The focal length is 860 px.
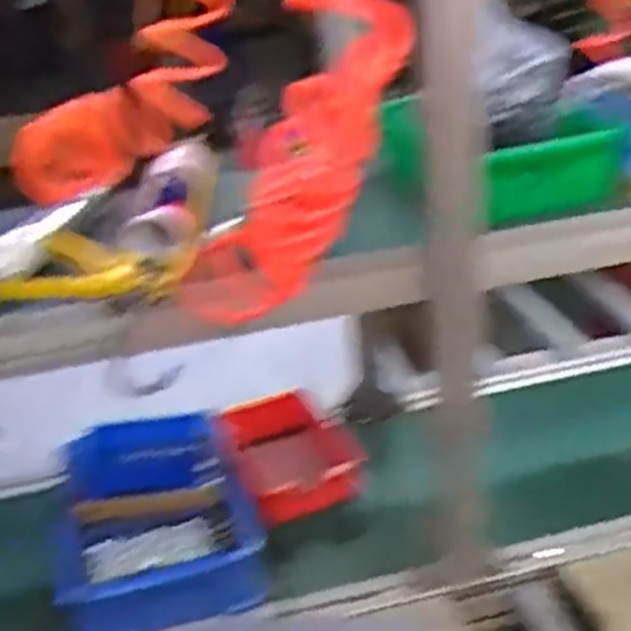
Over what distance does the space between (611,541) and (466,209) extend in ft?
1.541

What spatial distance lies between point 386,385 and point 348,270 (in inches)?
20.95

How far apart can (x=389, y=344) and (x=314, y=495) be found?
28.2cm

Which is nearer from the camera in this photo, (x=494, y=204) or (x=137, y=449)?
(x=494, y=204)

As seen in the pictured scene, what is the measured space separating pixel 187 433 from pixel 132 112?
1.405ft

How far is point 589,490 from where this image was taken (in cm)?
115.1

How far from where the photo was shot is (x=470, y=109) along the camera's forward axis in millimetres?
730

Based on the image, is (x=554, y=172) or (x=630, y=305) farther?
(x=630, y=305)

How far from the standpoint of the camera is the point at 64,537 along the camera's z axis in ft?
3.245

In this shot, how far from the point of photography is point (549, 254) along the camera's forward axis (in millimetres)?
800

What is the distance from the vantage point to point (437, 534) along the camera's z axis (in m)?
0.977

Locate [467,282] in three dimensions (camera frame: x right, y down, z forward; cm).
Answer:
(14.3, -3.1, 80.6)

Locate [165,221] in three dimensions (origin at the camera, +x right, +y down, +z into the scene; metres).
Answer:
(-0.144, -0.090, 0.818)

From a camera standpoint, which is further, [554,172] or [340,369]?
[340,369]

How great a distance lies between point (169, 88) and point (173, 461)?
19.33 inches

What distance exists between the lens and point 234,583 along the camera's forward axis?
0.971 metres

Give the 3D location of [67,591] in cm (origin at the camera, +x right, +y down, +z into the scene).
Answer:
(-28.1, 31.2, 97.8)

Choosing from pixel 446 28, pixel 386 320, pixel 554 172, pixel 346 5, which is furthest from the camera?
pixel 386 320

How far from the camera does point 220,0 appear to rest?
1134 mm

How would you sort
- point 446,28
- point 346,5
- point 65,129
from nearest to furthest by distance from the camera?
point 346,5, point 446,28, point 65,129

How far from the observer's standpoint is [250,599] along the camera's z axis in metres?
0.964

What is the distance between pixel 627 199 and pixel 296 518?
53.6 centimetres

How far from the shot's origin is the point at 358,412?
4.194 ft
